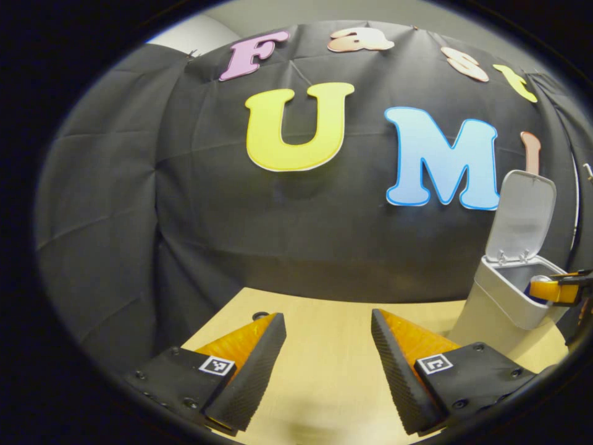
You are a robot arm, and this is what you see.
What's the 3D distance pixel (314, 122) to the light wooden table at (327, 371)?
Roughly 73.8 cm.

The light wooden table at (327, 371) and pixel (351, 219): which of them is farther from the lens?
Pixel (351, 219).

Camera-to-pixel (314, 122) range?
Roughly 50.0 cm.

